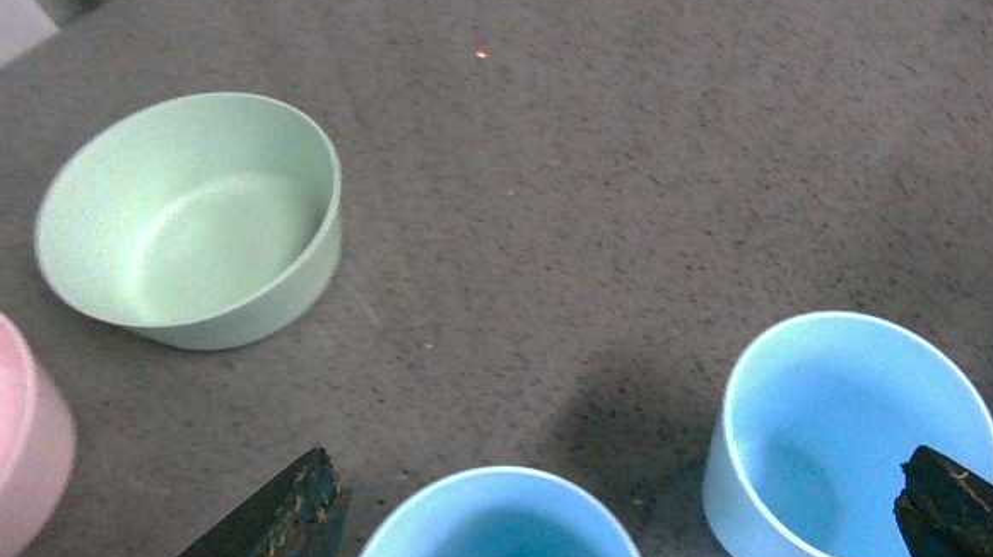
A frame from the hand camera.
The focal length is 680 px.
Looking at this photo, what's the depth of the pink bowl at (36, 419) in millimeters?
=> 226
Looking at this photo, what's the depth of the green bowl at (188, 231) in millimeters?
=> 310
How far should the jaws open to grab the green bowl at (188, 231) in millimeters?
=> 115
